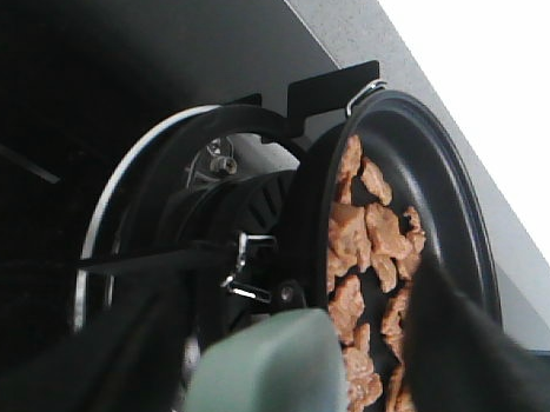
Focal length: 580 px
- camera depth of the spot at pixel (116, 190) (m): 0.205
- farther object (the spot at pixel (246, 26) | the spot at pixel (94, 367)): spot at pixel (246, 26)
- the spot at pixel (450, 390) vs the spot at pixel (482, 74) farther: spot at pixel (482, 74)
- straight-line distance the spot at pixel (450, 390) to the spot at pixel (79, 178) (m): 0.151
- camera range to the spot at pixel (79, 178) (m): 0.207
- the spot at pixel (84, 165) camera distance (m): 0.210
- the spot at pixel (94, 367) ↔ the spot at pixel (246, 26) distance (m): 0.249
